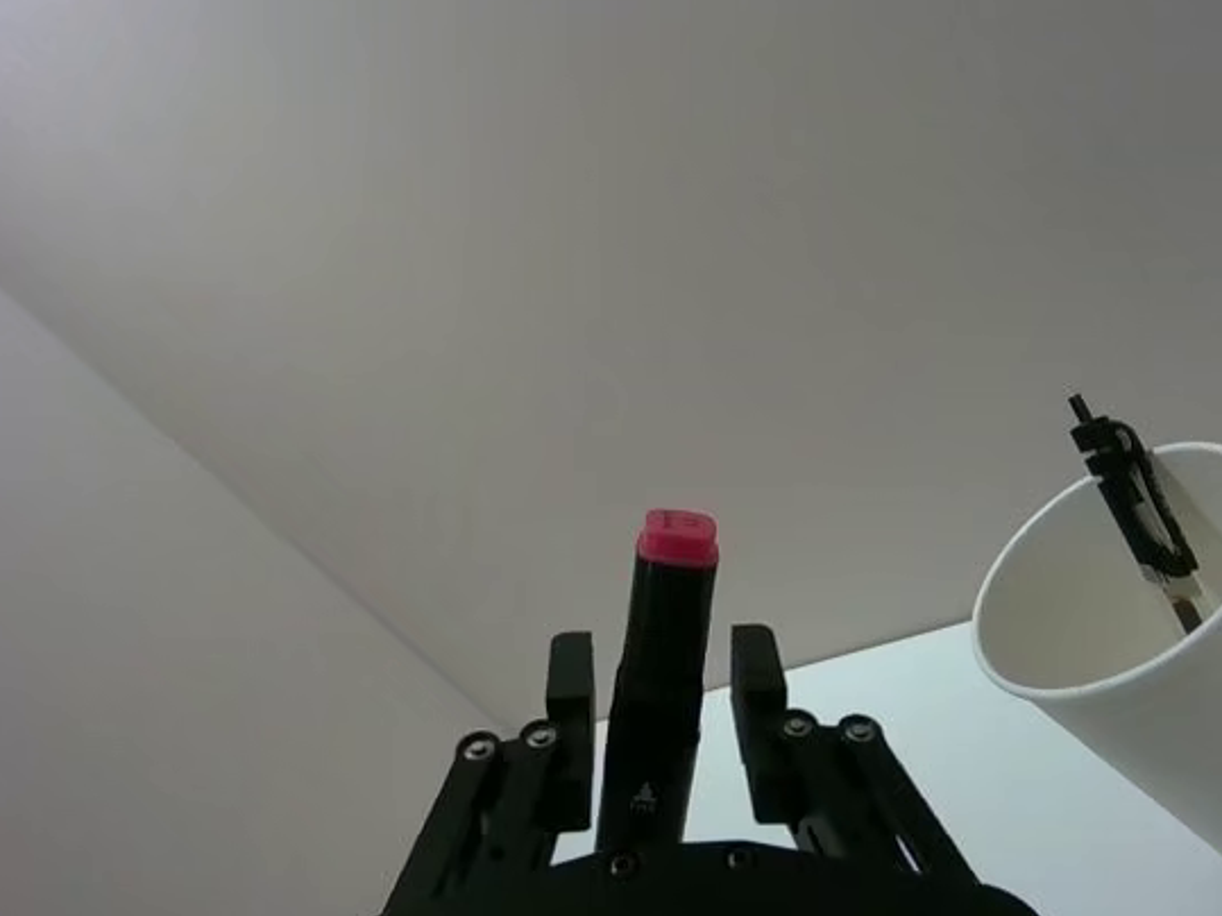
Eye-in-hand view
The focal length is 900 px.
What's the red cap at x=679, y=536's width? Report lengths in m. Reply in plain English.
To fit around the red cap at x=679, y=536, the fingers should spread 0.013m.
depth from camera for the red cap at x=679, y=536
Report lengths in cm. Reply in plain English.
The distance from the camera to the red cap at x=679, y=536 is 15.1cm.
